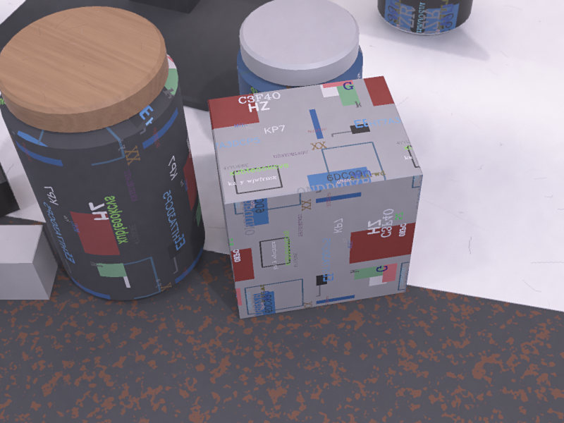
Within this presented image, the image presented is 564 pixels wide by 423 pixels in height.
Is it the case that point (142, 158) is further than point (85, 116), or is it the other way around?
point (142, 158)

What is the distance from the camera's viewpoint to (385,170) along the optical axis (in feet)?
1.215

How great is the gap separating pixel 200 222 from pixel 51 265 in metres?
0.092

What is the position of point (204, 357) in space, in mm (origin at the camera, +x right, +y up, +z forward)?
(-42, -80, 421)

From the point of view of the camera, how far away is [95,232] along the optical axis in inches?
15.51

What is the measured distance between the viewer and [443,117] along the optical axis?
1.766ft

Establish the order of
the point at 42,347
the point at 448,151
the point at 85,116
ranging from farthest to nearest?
the point at 448,151
the point at 42,347
the point at 85,116

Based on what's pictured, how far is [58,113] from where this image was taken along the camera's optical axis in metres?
0.337

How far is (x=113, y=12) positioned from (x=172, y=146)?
72 millimetres

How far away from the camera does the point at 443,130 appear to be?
529mm

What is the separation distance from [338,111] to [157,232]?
114 mm

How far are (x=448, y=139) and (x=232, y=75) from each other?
0.527ft

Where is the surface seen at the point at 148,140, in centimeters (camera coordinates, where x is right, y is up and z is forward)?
(-6.3, 3.3, 36.3)

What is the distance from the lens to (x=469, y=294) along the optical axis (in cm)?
44.1

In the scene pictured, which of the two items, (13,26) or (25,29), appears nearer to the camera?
(25,29)

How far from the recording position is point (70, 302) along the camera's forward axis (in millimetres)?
448

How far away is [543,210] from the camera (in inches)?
18.90
